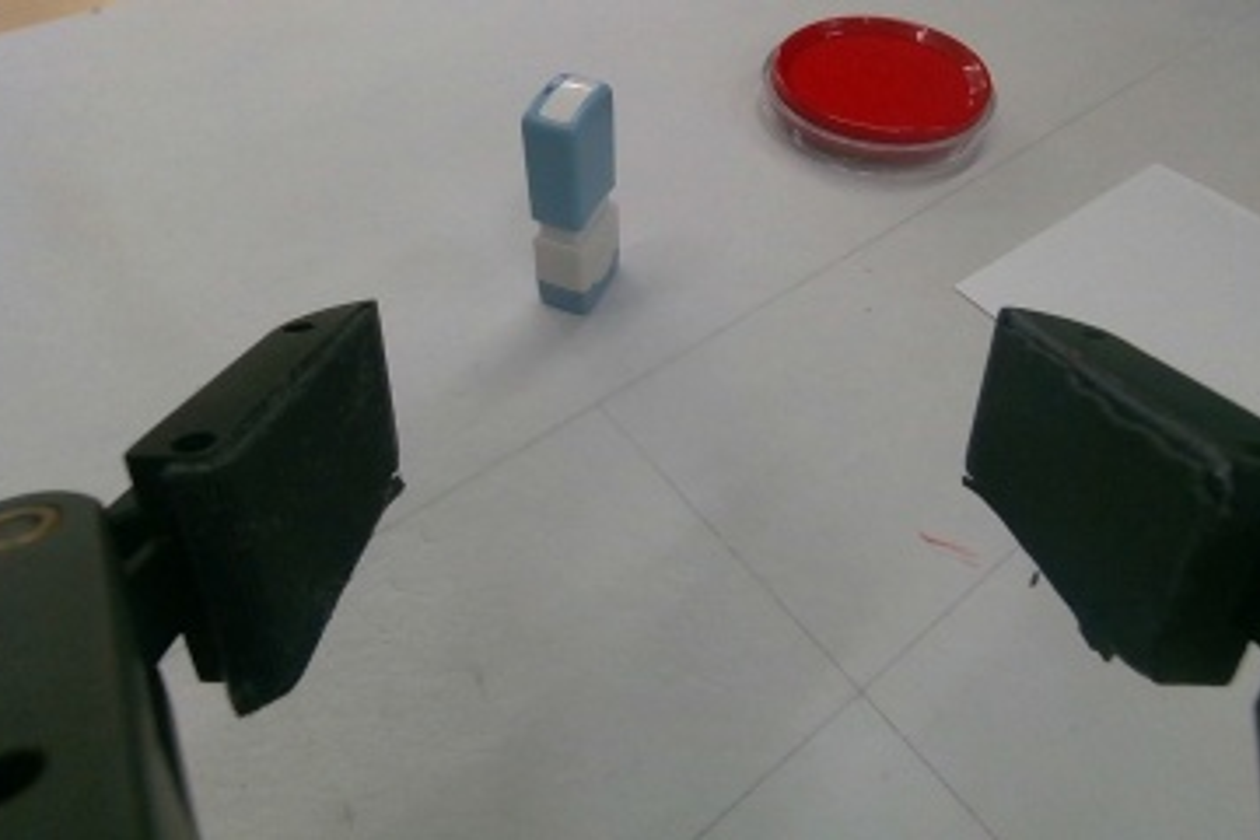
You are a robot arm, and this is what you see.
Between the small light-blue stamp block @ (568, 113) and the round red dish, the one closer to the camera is the small light-blue stamp block.
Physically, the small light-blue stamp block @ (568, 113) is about 1.4 inches in length.
